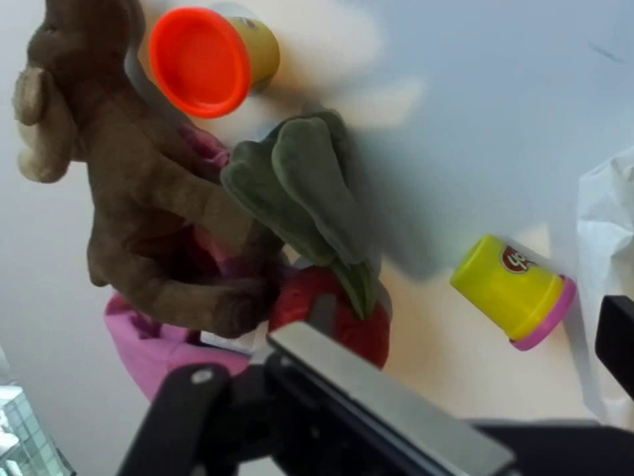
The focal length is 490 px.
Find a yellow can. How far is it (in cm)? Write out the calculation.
Location: (503, 290)
Edge pixels: (472, 246), (556, 326)
Apparent size = sqrt((556 - 472)^2 + (326 - 246)^2) = 116 px
Actual size: about 6.1 cm
Depth = focal length * actual size / apparent size = 490 * 6.1 / 116 = 25.8 cm
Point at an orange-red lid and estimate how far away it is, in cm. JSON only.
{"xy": [200, 62], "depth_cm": 24.3}
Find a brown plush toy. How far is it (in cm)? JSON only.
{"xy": [140, 165], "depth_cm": 26.6}
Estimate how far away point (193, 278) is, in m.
0.312
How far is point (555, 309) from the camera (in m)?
0.262
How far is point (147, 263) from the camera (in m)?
0.288
